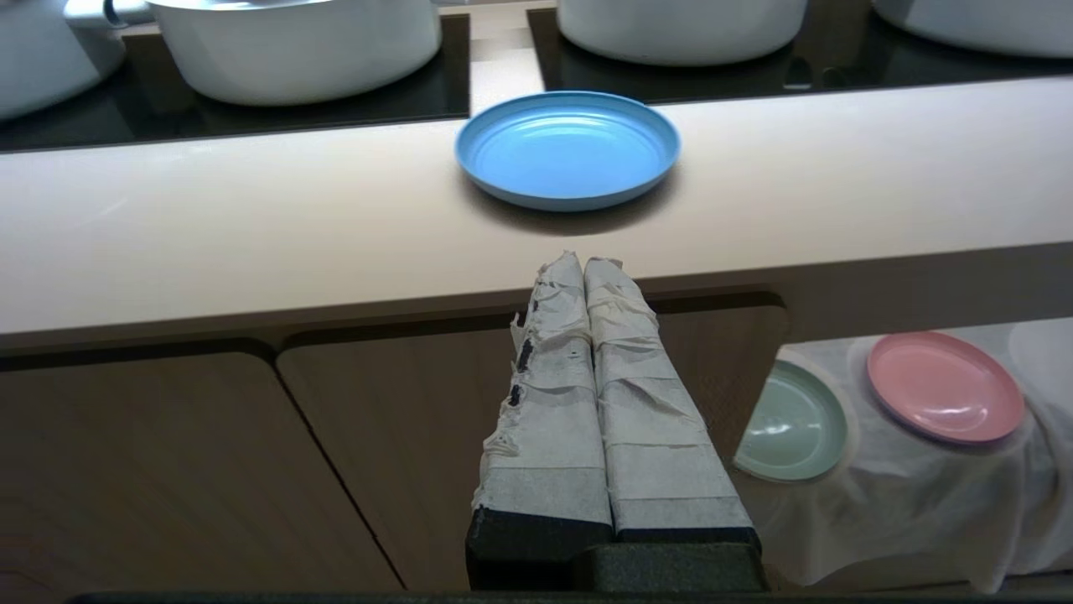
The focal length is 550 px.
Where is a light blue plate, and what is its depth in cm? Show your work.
Position in the image: (567, 148)
Endpoints: (454, 151), (681, 151)
Span in the image = 681 − 454 = 227 px
True span ≈ 19.6 cm
Distance = focal length × true span / span in the image = 550 × 19.6 / 227 = 47.5 cm
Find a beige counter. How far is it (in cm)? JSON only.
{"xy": [209, 218], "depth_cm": 46.6}
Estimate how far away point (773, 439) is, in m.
0.749
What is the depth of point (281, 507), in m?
0.566
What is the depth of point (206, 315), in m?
0.381
